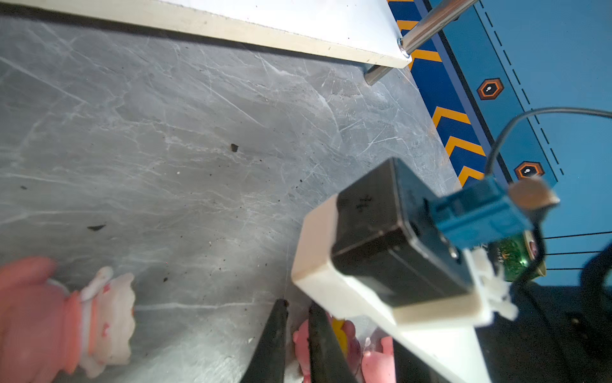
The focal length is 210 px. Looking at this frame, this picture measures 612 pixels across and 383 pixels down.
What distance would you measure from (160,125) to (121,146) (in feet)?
0.093

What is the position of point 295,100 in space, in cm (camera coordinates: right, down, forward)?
(-0.4, -9.4, 24.9)

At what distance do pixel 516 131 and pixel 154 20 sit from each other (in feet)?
2.233

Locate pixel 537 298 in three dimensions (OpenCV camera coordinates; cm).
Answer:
(11.4, 5.0, 10.2)

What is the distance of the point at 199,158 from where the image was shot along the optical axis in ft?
0.545

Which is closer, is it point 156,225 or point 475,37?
point 156,225

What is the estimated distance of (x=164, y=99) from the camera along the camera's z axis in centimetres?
16.3

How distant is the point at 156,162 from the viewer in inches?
5.83

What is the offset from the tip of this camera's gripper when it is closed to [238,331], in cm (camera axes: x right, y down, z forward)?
(-4.1, 4.3, 5.5)

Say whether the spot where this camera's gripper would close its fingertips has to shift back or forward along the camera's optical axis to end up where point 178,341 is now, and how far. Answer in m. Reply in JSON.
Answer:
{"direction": "forward", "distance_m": 0.035}

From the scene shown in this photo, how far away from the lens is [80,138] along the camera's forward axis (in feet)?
0.420

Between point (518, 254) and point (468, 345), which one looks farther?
point (518, 254)

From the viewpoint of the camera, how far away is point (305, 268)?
0.065 m

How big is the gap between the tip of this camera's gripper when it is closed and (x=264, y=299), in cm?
8.2

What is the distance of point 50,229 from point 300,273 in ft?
0.451

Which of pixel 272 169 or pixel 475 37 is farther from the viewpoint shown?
pixel 475 37

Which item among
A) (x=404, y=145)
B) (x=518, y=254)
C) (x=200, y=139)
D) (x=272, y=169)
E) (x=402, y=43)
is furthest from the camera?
(x=404, y=145)

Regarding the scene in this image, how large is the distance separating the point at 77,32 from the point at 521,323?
0.294 m

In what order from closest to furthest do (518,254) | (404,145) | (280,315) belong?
(280,315) < (518,254) < (404,145)

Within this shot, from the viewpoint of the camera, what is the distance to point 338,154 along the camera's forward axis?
0.880 ft

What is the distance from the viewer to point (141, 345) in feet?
0.392

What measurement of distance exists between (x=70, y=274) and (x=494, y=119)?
0.729 m

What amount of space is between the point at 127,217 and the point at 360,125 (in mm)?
290

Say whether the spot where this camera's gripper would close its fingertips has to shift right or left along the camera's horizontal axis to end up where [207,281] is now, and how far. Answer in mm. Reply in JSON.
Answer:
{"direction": "left", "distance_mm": 61}

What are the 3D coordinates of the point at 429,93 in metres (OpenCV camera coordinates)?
(0.357, -0.239, 0.581)

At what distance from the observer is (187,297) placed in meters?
0.138

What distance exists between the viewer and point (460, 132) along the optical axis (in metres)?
0.557
